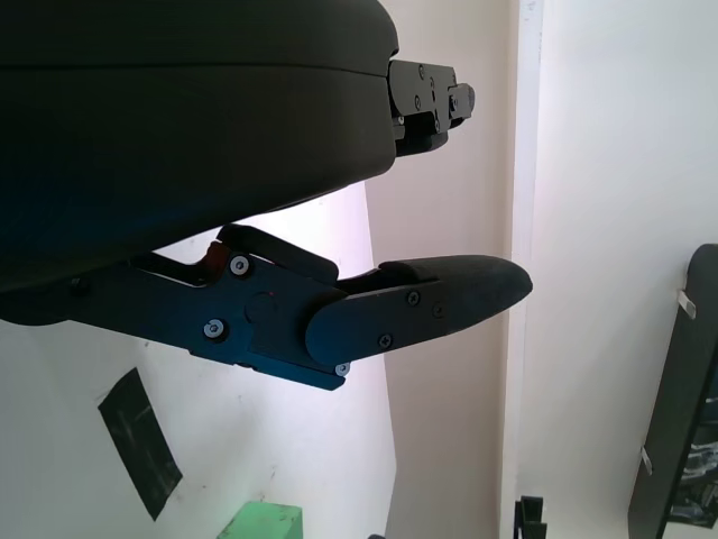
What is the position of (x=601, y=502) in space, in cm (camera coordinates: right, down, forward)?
(40.3, 38.7, 72.0)

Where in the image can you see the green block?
[260, 521]

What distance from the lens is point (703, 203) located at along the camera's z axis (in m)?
0.503

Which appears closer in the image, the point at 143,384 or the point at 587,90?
the point at 143,384

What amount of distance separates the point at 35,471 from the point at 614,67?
1.876 feet

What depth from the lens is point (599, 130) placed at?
19.29 inches

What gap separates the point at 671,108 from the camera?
1.546 feet

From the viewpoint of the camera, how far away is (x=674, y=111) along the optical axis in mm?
472

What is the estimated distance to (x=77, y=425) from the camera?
0.565 feet

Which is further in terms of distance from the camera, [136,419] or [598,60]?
[598,60]

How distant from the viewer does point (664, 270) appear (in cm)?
54.2

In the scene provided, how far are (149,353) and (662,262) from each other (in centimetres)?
58.0

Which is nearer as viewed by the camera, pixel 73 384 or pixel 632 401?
pixel 73 384

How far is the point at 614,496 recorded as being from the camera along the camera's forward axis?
2.333ft

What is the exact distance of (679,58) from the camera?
0.453 meters

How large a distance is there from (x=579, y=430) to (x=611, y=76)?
49.8 centimetres

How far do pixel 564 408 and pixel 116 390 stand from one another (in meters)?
0.640

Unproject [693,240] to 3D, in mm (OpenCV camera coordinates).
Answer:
(402, -32, 522)
